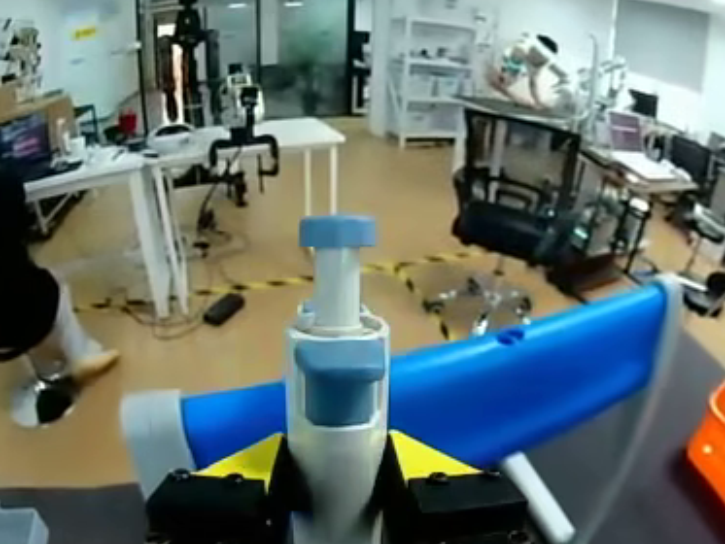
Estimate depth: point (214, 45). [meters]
Close to 2.41 meters.
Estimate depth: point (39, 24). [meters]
Close to 3.12 meters.
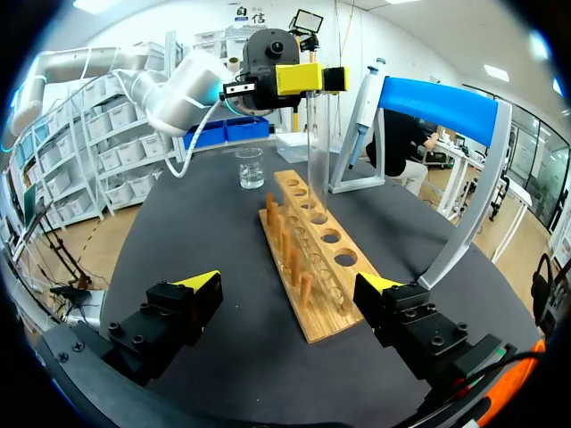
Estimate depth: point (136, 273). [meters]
Close to 0.22 meters.
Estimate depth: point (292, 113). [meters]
Close to 1.67 meters.
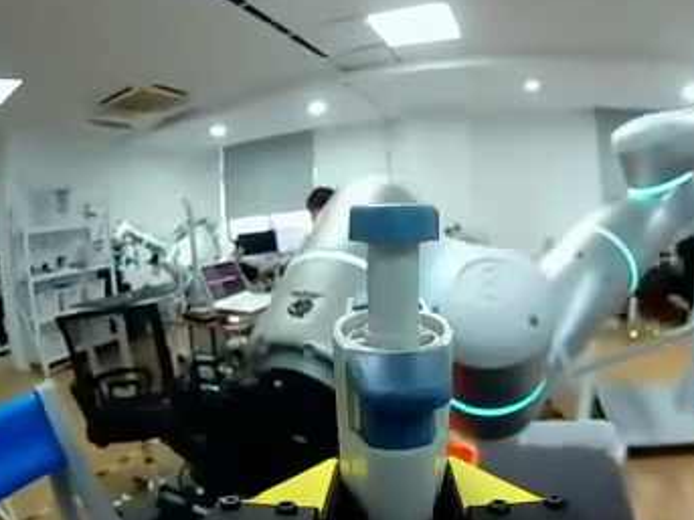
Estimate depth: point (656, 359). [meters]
Close to 2.80 meters.
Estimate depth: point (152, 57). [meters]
Close to 2.95 meters.
